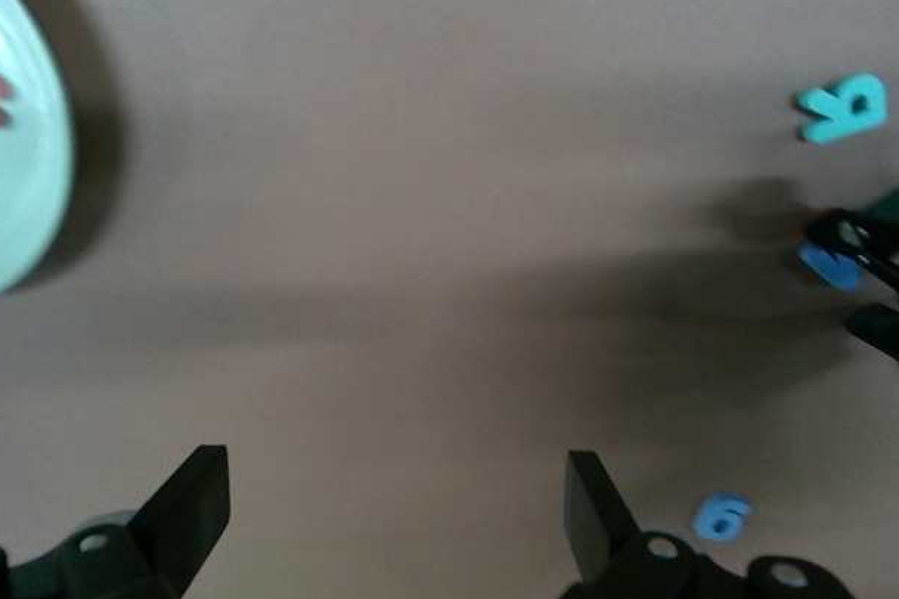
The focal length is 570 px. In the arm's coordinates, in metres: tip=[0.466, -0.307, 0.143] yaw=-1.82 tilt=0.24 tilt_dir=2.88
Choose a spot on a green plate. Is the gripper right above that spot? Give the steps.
Green plate: at (14, 123)
Where the gripper would land: (415, 287)
Gap right in the picture: about -0.188 m
Gap up in the picture: about 0.090 m
Picture right, in the arm's axes = (cos(yaw), sin(yaw)) = (cos(-1.82), sin(-1.82)) = (-0.247, -0.969)
Picture up, in the arm's axes = (-sin(yaw), cos(yaw)) = (0.969, -0.247)
Move = gap right * picture right + gap up * picture up = -0.188 * (-0.247, -0.969) + 0.090 * (0.969, -0.247) = (0.134, 0.160) m
Target = tip + move = (0.466, -0.307) + (0.134, 0.160) = (0.600, -0.147) m
Length of the move = sqrt(0.134^2 + 0.160^2) = 0.209 m
Lined up (within 0.02 m)? 0.209 >= 0.02, so no
